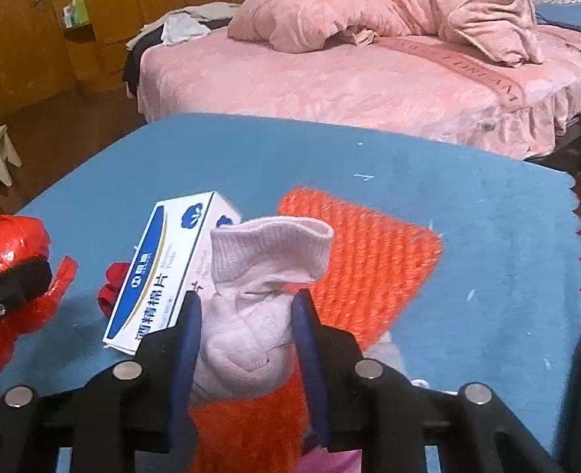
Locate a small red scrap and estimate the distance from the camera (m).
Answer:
(112, 295), 0.218 m

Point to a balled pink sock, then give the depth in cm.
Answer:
(253, 313), 12.1 cm

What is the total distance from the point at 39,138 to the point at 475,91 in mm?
2554

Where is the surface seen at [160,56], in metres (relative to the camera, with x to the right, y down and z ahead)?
(-0.461, -0.653, 1.168)

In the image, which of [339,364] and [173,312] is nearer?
[339,364]

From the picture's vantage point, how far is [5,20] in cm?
212.3

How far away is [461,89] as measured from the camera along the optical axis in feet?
2.302

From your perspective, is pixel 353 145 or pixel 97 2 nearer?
pixel 353 145

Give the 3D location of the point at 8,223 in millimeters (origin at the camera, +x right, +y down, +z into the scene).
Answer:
(-137, -4, 142)

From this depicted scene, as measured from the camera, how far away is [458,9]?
810 mm

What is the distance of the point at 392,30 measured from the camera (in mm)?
1034

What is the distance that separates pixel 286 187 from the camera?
36.2 cm

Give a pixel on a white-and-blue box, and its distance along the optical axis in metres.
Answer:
(166, 271), 0.202 metres

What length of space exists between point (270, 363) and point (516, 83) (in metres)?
0.961

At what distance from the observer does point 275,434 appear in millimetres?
140

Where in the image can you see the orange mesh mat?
(361,259)

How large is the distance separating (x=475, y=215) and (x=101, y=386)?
0.317 m

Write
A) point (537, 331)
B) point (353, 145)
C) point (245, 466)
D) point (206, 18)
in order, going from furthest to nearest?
point (206, 18) → point (353, 145) → point (537, 331) → point (245, 466)

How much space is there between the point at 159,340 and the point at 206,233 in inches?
4.73

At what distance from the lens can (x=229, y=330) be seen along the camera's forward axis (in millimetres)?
115

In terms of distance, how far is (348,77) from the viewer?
0.747 meters
